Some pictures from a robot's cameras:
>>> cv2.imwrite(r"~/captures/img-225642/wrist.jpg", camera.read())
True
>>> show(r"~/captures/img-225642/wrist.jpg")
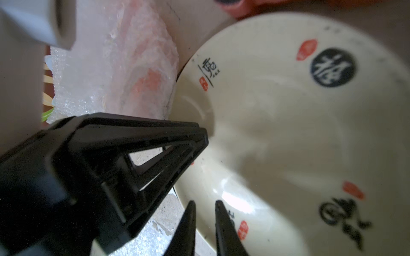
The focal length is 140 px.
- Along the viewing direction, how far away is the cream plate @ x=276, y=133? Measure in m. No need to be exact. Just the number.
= 0.09
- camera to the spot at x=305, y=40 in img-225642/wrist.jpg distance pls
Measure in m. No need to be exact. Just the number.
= 0.07
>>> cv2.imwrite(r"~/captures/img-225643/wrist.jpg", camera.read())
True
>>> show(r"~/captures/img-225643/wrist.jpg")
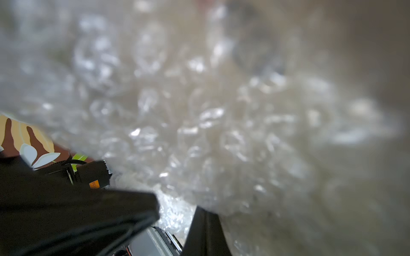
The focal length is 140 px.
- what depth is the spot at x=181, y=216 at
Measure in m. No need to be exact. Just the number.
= 0.10
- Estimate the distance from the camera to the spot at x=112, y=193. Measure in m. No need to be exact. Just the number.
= 0.07
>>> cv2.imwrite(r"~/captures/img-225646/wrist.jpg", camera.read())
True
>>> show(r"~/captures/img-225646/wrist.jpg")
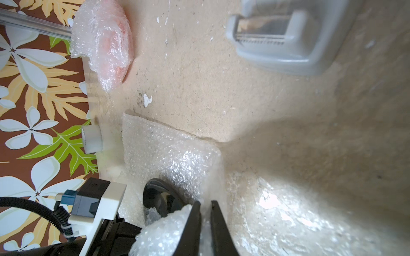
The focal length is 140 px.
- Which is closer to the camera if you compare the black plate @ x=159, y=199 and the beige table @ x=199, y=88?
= beige table
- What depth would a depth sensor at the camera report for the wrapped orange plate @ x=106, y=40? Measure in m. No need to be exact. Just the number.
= 0.21
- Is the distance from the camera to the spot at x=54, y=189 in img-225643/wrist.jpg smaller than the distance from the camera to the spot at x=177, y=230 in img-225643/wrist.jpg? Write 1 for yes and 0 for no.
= 1
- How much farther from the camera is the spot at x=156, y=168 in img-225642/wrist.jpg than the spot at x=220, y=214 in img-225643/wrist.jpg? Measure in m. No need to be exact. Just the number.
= 0.04
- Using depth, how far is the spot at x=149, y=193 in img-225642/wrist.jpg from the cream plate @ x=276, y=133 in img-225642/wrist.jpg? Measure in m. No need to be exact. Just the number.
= 0.09
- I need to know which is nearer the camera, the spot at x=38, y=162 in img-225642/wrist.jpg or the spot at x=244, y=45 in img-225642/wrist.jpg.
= spot at x=38, y=162 in img-225642/wrist.jpg
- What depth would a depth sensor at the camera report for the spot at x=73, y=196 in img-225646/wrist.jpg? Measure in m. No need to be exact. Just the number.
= 0.17
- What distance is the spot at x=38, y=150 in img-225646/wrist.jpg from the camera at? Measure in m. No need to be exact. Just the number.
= 0.56
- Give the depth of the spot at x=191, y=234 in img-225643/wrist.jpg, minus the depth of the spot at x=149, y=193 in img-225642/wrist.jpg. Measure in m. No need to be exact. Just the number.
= -0.03
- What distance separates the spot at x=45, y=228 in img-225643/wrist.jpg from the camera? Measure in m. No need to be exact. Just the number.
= 0.05
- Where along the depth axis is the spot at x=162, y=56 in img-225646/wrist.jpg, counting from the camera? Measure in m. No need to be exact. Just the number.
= 0.20
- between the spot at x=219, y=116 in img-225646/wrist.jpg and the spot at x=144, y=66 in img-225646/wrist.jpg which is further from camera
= spot at x=144, y=66 in img-225646/wrist.jpg
